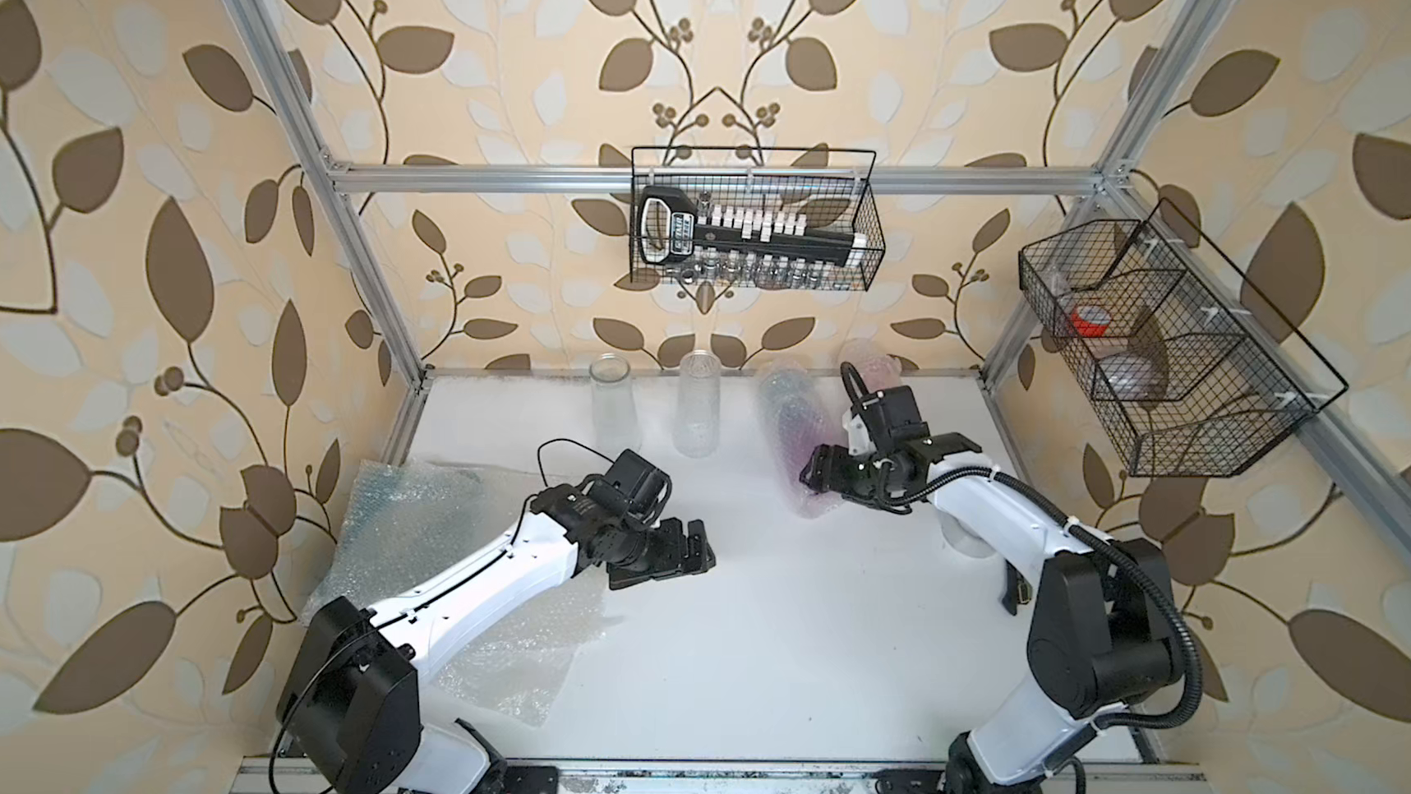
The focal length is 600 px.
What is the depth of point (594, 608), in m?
0.90
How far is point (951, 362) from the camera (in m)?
1.25
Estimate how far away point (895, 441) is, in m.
0.72
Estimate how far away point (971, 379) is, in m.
1.23
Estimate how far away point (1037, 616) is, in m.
0.50
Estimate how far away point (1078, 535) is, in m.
0.50
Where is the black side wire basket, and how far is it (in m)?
(1153, 325), 0.816 m
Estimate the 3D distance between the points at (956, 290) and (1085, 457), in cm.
36.1
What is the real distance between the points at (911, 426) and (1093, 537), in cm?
26.3
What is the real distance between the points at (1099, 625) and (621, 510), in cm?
42.3
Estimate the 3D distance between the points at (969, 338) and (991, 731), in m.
0.80
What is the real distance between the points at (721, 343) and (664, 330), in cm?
12.0
